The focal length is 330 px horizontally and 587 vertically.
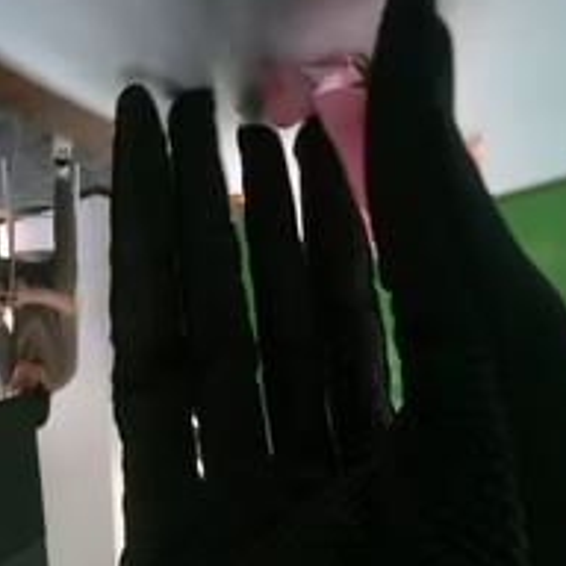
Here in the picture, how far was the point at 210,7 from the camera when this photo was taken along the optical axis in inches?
3.91

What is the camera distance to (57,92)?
0.119m

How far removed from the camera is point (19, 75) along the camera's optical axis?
0.109 metres

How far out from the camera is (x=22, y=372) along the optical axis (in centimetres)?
187.8

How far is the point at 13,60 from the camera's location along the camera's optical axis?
0.103 metres

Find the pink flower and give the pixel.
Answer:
(340, 104)

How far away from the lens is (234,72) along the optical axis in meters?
0.123

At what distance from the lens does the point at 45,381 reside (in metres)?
1.941

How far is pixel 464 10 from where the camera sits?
124 mm

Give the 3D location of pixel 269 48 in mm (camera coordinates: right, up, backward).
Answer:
(-5, 47, -118)

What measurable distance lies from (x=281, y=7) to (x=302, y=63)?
0.017m

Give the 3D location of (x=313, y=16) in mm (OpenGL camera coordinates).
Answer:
(10, 49, -108)
